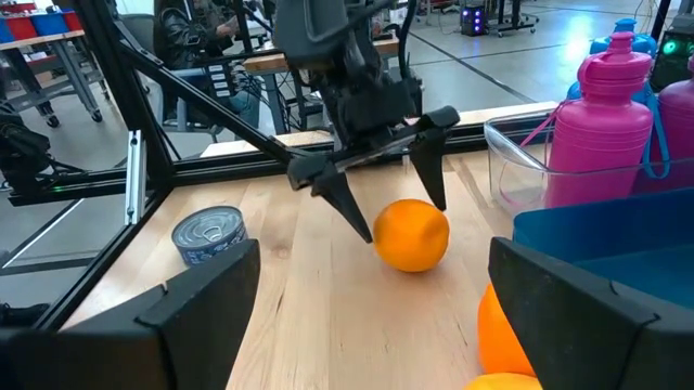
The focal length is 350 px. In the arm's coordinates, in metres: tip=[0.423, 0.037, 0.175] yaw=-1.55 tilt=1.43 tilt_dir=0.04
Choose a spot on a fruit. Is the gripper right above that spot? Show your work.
Fruit: pixel (412, 235)
Spot straight below the gripper: below the picture
Offset right in the picture ≈ 0.035 m
Offset up in the picture ≈ 0.188 m
Picture right, in the arm's axes = (cos(yaw), sin(yaw)) = (cos(-1.55), sin(-1.55)) = (0.021, -1.000)
Picture up, in the arm's axes = (-sin(yaw), cos(yaw)) = (1.000, 0.021)
Move = offset right × picture right + offset up × picture up = 0.035 × (0.021, -1.000) + 0.188 × (1.000, 0.021) = (0.189, -0.031) m
Goal = tip + move = (0.423, 0.037) + (0.189, -0.031) = (0.612, 0.006) m
Length of the move = √(0.189² + (-0.031)²) = 0.192 m
Lined up (within 0.02 m)? 0.192 ≥ 0.02, so no
